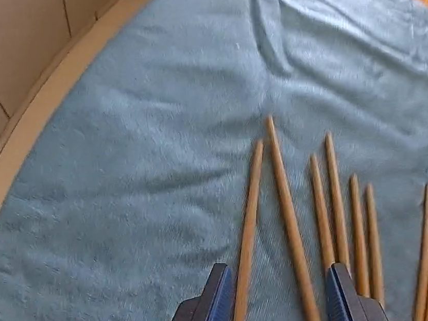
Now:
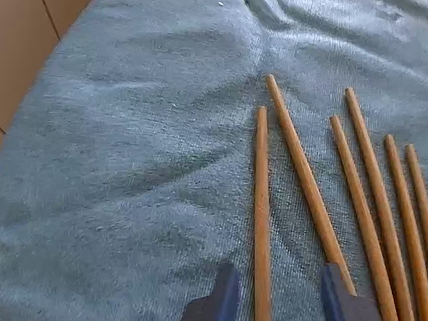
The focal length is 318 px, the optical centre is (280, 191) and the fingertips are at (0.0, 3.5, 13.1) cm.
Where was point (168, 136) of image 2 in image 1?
[185, 152]
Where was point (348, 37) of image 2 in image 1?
[336, 90]
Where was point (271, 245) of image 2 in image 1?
[254, 245]
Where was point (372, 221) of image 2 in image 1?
[331, 240]
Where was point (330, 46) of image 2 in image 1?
[319, 96]
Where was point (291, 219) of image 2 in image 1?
[270, 229]
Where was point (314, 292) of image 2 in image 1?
[281, 285]
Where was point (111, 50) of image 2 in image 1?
[143, 69]
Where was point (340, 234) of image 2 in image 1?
[306, 246]
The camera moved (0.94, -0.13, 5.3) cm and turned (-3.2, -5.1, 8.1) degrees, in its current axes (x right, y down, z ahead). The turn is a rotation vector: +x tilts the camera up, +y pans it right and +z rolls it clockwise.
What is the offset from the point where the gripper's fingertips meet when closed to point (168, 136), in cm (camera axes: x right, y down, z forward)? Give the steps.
Same point in image 1: (185, 152)
Lens distortion: small
Without the rotation = (185, 152) rotated by (3.2, 5.1, -8.1) degrees = (209, 147)
Parallax in x = 209 - 168 = 41 px
Pixels from centre = 209 - 280 = -71 px
Depth = (focal length * move right - pixels from centre * move ahead) / parallax = (318 * 0.94 - (-71) * 5.3) / 41 = (298.92 - (-376.3)) / 41 = 675.22 / 41 = 16.5 cm
Right of the camera ≈ -6.1 cm
Down from the camera ≈ -3.0 cm
From the fingertips = (right, down, depth) - fingertips = (-6.1, -3.0, 16.5) - (0.0, 3.5, 13.1) = (-6.1, -6.5, 3.4) cm
Is that point where the fingertips would close? no
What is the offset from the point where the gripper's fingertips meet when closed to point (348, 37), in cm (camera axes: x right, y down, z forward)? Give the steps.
Same point in image 1: (336, 90)
Lens distortion: too large to triangulate
Depth by eye ≈ 21.0 cm
Right of the camera ≈ 5.1 cm
Down from the camera ≈ -11.3 cm
From the fingertips = (right, down, depth) - fingertips = (5.1, -11.3, 21.0) - (0.0, 3.5, 13.1) = (5.1, -14.8, 7.9) cm
Is that point where the fingertips would close? no
